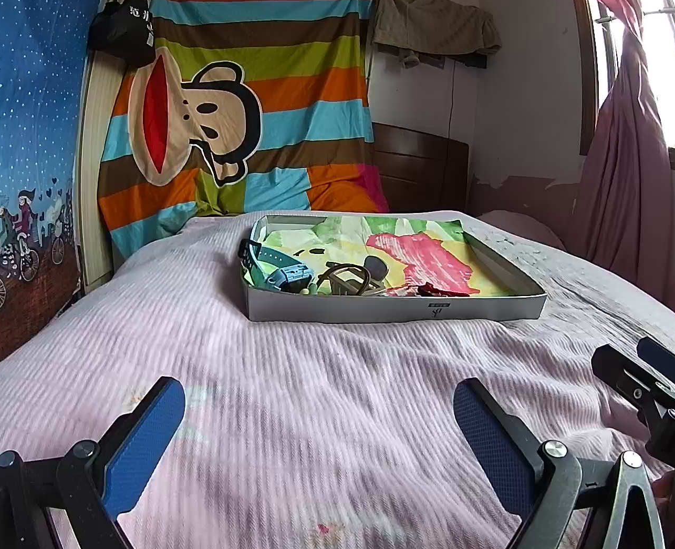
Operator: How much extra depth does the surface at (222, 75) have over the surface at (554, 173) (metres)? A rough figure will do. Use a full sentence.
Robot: In this image, the surface at (222, 75) is behind the surface at (554, 173) by roughly 0.17 m.
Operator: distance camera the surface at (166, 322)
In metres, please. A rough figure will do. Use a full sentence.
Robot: Measured from the camera, the surface at (166, 322) is 0.20 m away.
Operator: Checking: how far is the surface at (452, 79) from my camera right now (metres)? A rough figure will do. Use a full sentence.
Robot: In this image, the depth of the surface at (452, 79) is roughly 1.61 m.
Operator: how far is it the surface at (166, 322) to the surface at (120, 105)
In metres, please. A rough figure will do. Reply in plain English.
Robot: Straight-line distance, the surface at (166, 322) to the surface at (120, 105): 1.37 m.
